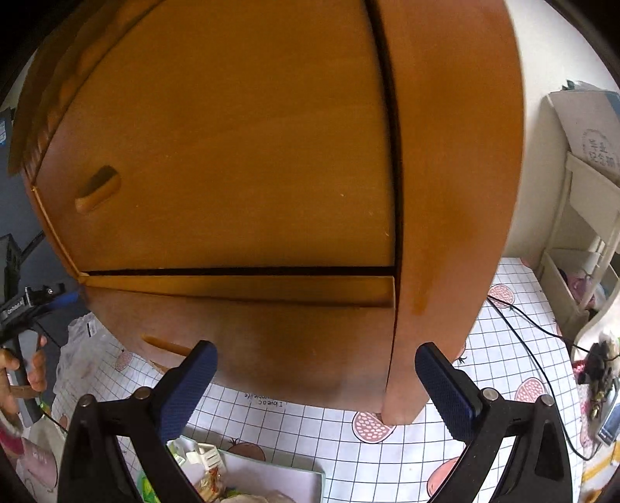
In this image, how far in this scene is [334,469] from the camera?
0.231 meters

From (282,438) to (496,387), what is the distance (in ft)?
1.075

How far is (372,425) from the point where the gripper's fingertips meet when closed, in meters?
0.235

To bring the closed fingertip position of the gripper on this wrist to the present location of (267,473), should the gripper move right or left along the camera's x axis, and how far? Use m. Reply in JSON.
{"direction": "left", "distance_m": 0.064}

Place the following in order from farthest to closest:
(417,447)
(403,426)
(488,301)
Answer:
(488,301) > (403,426) > (417,447)

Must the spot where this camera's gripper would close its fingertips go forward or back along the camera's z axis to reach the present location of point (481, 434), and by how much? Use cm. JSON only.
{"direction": "back", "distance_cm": 8.5}

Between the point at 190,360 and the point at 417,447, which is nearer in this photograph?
the point at 190,360

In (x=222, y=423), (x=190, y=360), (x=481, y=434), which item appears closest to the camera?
(x=481, y=434)

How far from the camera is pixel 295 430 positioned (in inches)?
11.17

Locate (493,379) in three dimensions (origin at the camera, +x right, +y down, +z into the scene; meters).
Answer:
(0.277, 0.165, 0.263)

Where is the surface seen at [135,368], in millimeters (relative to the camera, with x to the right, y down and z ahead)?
(-407, 218, 397)

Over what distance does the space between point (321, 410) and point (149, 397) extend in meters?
0.294

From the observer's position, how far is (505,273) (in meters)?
0.403

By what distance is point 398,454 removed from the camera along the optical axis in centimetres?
22.9

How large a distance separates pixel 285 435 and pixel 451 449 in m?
0.233

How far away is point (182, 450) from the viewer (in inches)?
9.51

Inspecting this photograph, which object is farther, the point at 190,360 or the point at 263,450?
the point at 263,450

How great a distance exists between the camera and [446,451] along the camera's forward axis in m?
0.211

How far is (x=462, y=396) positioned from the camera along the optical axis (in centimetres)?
6.5

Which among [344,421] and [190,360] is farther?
[344,421]

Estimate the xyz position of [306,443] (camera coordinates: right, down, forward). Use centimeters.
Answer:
(-1.0, 23.4, 26.6)

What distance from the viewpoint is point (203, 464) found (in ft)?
0.709

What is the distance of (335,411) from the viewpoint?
0.974 ft

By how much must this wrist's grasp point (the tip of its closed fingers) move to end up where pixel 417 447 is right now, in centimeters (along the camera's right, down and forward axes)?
(13.5, 19.3, 10.1)

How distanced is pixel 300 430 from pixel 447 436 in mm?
207

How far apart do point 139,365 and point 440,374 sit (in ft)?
1.891

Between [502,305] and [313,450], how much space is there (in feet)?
1.368
